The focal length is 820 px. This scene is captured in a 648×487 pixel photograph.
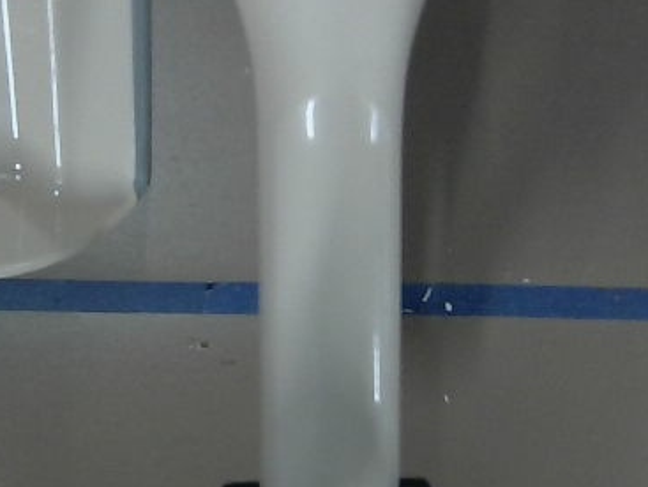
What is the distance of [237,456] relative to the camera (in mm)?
240

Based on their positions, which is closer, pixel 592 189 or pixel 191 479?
pixel 592 189

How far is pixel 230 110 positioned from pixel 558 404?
126 mm

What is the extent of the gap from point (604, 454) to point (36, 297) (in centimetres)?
16.9

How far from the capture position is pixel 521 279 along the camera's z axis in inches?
8.56

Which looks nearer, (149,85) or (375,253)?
(375,253)

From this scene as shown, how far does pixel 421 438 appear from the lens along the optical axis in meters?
0.24

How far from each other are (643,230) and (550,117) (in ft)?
0.14

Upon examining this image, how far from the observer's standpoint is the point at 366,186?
0.430ft

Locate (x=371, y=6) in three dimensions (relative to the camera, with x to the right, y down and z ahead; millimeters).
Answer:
(7, -36, 125)

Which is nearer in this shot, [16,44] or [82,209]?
[16,44]

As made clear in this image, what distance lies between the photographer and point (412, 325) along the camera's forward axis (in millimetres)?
222

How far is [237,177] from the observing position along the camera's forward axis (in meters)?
0.20

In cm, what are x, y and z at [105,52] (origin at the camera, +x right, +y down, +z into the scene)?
(-4.9, -4.3, 17.9)

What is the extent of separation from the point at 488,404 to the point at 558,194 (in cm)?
6.6

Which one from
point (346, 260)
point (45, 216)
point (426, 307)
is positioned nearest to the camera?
point (346, 260)

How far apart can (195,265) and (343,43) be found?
0.10 metres

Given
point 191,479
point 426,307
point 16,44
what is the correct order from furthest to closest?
1. point 191,479
2. point 426,307
3. point 16,44

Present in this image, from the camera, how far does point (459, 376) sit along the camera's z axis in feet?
0.76

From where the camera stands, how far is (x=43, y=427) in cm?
23.0

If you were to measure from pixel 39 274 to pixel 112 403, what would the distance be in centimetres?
4.5

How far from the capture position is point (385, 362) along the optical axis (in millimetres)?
138

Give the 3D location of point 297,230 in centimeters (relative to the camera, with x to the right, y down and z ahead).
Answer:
(-0.4, -0.2, 13.2)
